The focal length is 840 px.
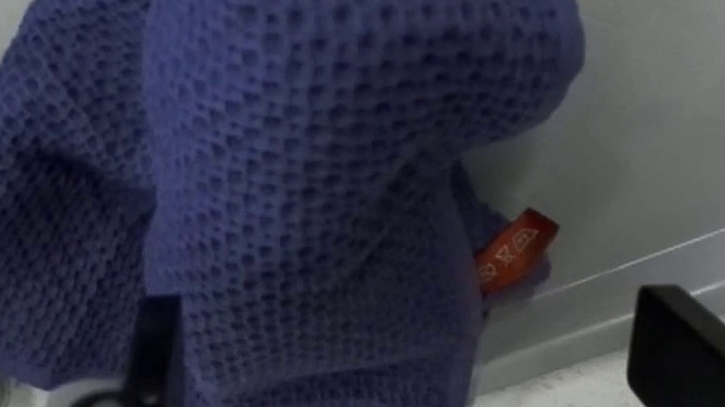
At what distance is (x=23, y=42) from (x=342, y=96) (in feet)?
0.29

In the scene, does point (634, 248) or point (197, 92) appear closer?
point (197, 92)

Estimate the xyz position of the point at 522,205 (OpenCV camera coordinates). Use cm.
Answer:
(5.0, 0.1, 28.1)

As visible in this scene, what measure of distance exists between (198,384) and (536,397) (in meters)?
0.16

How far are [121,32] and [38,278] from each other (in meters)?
0.07

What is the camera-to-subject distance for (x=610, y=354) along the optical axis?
1.001ft

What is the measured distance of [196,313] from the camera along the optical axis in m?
0.17

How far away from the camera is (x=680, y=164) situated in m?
0.28

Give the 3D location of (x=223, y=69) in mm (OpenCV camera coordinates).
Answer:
(-25, -24, 148)

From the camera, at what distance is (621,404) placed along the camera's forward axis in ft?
1.03

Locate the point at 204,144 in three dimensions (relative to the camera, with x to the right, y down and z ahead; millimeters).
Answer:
(-30, -11, 157)

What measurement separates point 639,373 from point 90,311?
0.453 feet

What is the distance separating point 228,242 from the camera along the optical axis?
164 mm

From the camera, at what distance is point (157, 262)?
178 mm

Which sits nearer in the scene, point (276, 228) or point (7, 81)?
point (276, 228)

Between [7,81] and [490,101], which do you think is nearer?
[490,101]

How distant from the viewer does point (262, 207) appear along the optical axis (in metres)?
0.16

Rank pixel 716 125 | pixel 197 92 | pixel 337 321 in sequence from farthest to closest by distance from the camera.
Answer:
pixel 716 125 > pixel 337 321 > pixel 197 92

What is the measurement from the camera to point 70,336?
222 millimetres

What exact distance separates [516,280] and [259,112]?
0.15 metres

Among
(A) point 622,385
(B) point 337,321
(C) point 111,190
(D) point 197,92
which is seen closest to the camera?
(D) point 197,92

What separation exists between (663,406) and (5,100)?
0.15m

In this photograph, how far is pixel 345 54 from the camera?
0.471 feet
